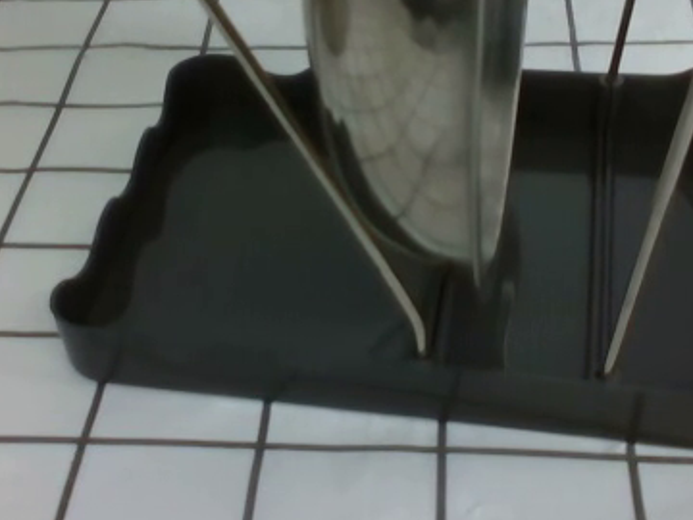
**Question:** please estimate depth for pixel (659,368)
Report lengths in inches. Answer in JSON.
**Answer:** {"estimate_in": 13.4}

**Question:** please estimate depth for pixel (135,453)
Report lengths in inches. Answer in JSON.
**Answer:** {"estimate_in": 12.9}

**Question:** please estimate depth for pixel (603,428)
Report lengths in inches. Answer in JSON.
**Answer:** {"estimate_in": 12.7}

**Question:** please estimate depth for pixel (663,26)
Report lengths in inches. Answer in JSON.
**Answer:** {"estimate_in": 18.7}

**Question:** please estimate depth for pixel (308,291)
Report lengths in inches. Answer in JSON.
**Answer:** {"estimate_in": 14.6}

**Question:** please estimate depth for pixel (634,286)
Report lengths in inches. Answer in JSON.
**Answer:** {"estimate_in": 11.6}

